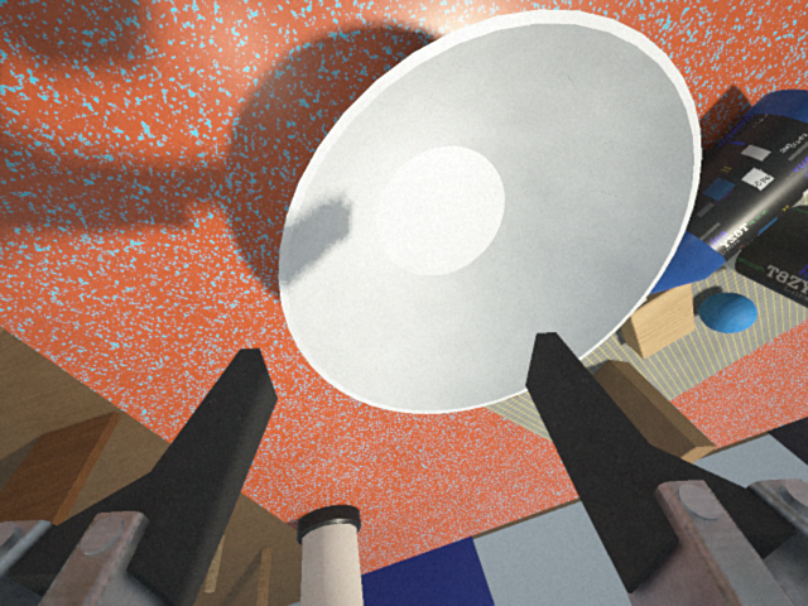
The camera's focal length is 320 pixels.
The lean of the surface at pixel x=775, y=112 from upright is 0°.
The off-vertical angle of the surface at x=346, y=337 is 29°.
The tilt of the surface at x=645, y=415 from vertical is 0°.
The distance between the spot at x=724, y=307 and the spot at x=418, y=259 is 32.6 centimetres.
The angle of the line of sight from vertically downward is 39°.
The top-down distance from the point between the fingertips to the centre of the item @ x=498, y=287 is 6.0 centimetres.
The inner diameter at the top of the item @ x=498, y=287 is 18.5 centimetres.
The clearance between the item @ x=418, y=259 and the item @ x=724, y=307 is 23.2 centimetres.
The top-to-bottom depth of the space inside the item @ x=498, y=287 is 8.2 centimetres.
